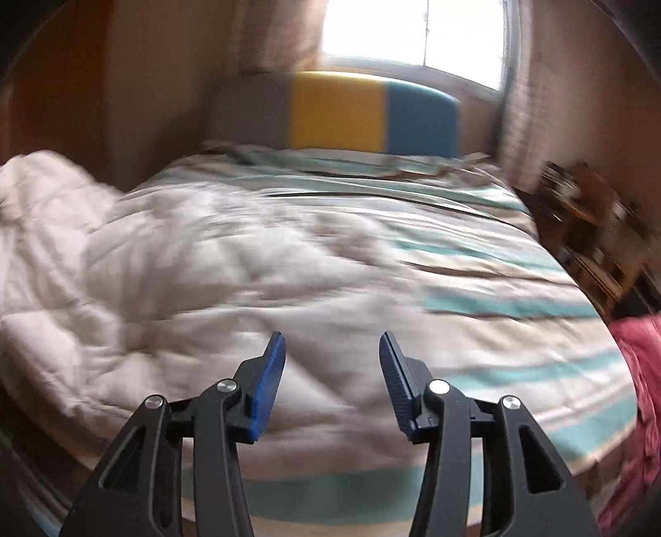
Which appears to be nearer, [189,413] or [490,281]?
[189,413]

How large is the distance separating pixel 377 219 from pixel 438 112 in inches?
35.34

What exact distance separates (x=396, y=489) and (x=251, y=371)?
0.424ft

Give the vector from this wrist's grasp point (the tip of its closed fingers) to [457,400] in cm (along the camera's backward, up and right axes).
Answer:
(6.2, -0.4, 4.0)

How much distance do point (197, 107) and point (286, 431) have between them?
151.2 cm

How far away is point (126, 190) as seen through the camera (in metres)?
1.290

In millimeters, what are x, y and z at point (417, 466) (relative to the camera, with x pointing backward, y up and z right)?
(-129, -129, 59)

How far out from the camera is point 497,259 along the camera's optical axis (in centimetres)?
35.1

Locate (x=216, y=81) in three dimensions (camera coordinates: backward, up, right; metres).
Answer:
(-0.925, 1.015, -0.593)

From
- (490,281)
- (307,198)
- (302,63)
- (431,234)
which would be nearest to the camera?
(490,281)

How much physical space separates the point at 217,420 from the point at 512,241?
1.779 feet

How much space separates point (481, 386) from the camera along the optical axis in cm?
18.3

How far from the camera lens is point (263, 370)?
8.9 cm

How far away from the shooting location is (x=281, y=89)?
80.6cm

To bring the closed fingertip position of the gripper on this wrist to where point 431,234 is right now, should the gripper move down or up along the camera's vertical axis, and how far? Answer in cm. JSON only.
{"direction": "up", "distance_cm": 10.3}

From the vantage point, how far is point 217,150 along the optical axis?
0.831 metres

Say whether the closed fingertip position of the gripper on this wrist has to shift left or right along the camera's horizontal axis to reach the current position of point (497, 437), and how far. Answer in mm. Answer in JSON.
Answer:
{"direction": "right", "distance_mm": 51}

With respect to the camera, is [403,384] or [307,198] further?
[307,198]

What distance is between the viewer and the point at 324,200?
452mm

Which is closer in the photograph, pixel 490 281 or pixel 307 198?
pixel 490 281

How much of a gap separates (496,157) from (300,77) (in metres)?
1.160

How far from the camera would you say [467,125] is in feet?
3.644

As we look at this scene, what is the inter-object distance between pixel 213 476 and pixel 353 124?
1.073 m

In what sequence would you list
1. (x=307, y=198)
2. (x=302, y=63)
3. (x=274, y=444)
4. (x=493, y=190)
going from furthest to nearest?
(x=302, y=63), (x=493, y=190), (x=307, y=198), (x=274, y=444)

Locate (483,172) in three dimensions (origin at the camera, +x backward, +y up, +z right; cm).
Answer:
(-79.7, 40.6, 59.8)

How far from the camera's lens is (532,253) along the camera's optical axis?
1.257 feet

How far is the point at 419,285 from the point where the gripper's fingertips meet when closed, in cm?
19.5
